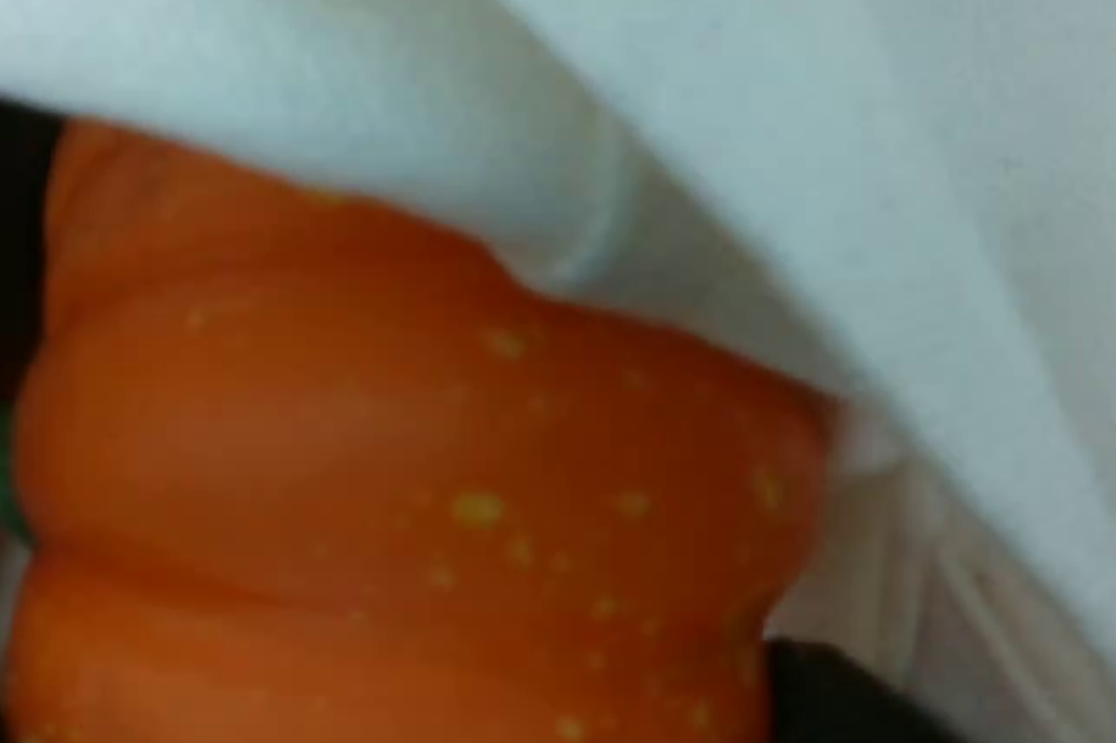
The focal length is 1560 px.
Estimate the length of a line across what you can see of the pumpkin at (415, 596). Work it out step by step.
Actual size: about 4.6 cm
Edges: (37, 540), (765, 649)
Size in the image = sqrt((765 - 37)^2 + (649 - 540)^2) = 736 px
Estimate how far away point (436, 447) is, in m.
0.085
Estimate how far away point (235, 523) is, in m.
0.088
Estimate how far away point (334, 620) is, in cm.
8.8
